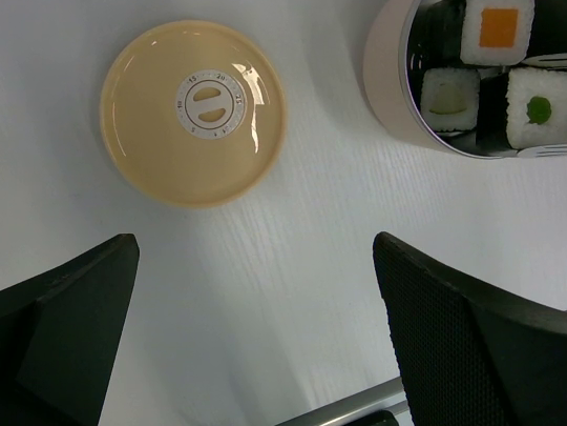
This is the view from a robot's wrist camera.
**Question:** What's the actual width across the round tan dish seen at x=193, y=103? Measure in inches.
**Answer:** 4.5 inches.

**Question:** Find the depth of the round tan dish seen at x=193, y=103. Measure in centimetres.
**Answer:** 25.6 centimetres.

